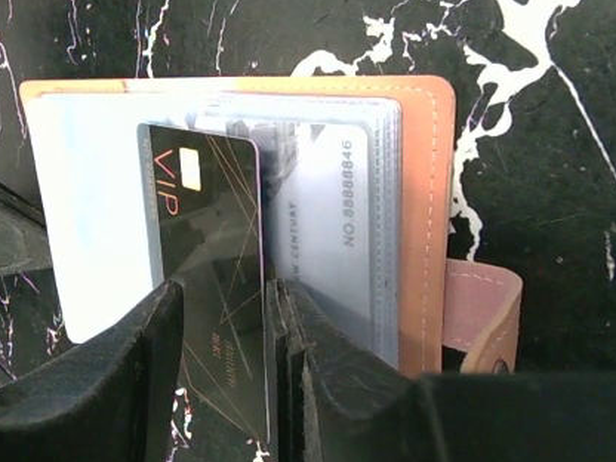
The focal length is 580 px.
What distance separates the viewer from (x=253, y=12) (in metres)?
0.14

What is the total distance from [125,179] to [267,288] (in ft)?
0.20

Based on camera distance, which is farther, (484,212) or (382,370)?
(484,212)

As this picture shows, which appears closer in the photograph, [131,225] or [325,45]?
[325,45]

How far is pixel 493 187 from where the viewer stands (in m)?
0.12

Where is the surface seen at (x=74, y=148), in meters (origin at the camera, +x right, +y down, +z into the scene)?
(-0.076, -0.027, 0.183)

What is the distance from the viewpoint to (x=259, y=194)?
0.458 feet

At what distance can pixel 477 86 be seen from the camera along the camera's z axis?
12.0 cm

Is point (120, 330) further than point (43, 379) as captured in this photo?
Yes

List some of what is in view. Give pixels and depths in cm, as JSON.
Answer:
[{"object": "black card", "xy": [211, 205], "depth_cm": 15.3}]

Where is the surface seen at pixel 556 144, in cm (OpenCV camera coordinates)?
(4.7, -1.7, 11.5)

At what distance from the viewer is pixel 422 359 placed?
0.14m

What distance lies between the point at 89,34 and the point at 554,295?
0.509ft

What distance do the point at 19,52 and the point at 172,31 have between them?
3.31 inches

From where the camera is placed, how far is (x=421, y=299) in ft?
0.45

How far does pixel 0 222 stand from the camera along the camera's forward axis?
0.20 meters

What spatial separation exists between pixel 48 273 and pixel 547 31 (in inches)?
8.34

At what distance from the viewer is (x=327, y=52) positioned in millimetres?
136
